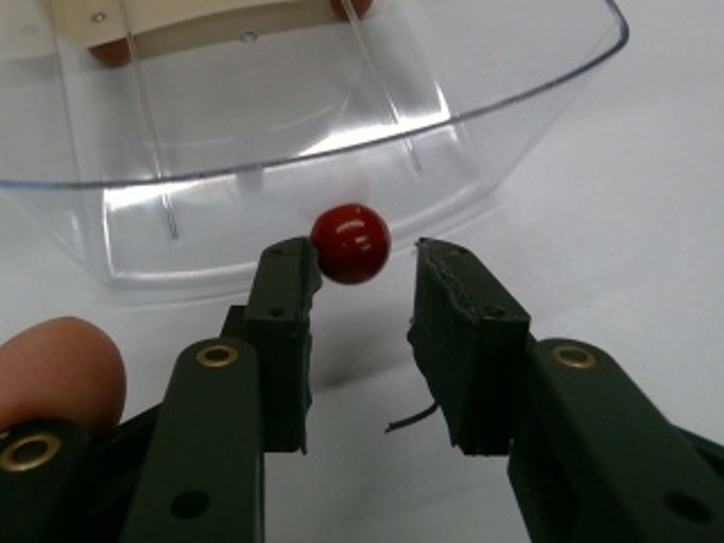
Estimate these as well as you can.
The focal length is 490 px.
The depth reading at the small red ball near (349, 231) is 9 cm.
